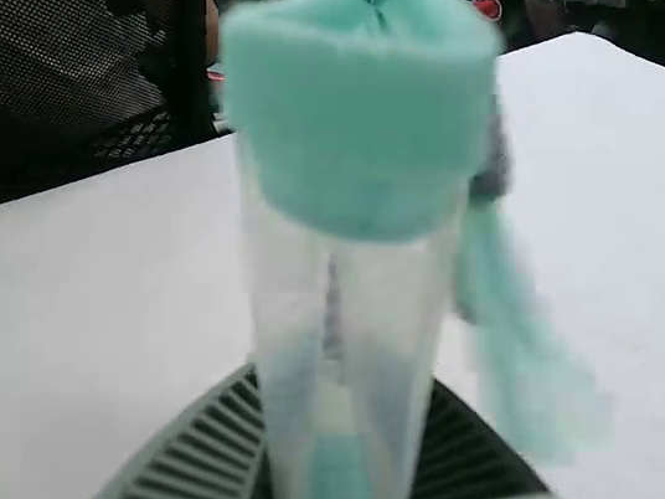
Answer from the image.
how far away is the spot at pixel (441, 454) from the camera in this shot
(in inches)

~3.7 in

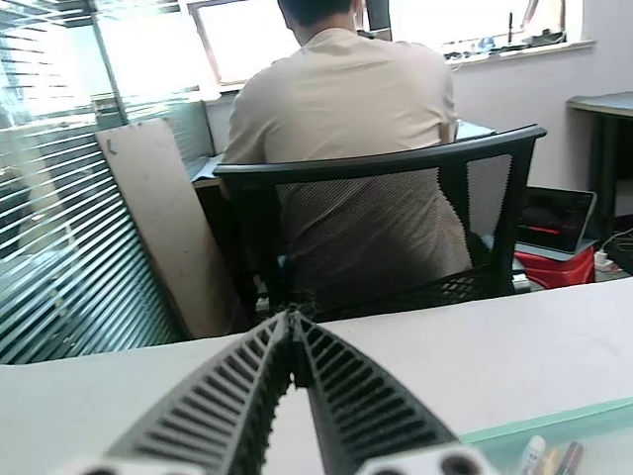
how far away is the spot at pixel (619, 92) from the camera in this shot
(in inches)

~86.5 in

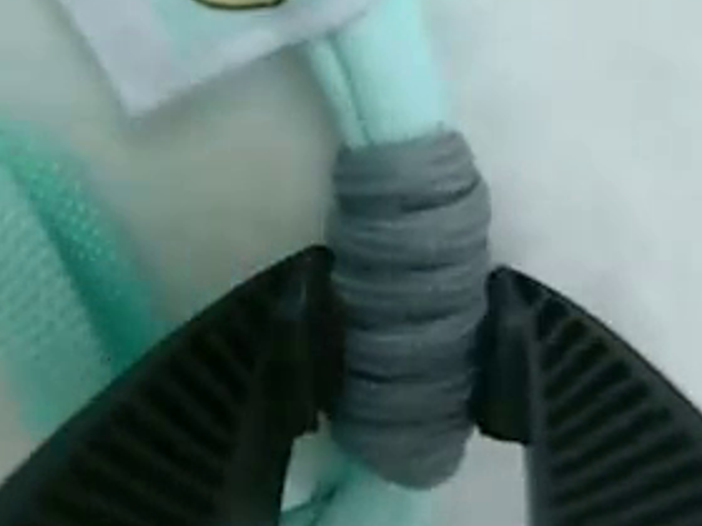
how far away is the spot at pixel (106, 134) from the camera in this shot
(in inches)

~5.6 in

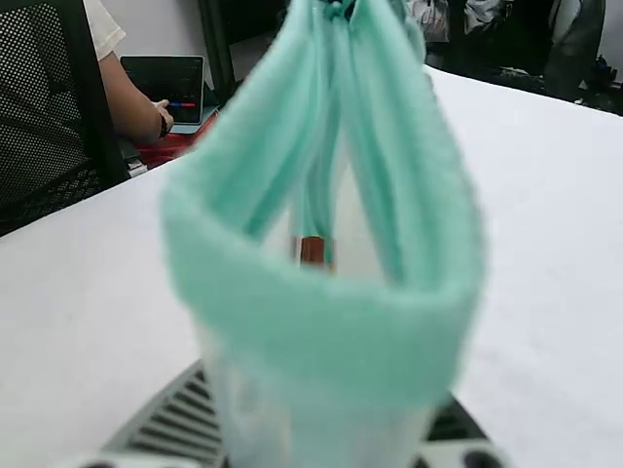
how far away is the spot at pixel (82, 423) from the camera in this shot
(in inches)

~9.8 in

